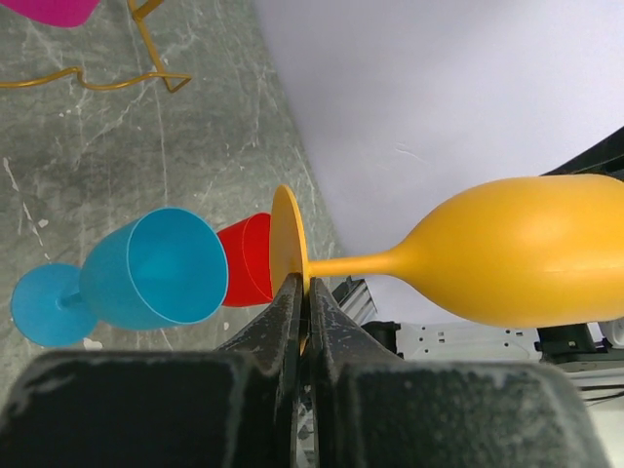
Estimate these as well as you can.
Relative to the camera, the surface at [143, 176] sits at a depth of 45.8 centimeters.
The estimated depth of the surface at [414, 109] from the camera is 77.9 centimeters.
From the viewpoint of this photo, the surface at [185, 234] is 29.5 centimeters away.
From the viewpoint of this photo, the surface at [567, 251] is 15.9 centimeters away.
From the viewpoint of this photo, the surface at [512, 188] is 17.8 centimeters away.
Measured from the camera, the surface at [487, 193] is 18.1 centimeters away.
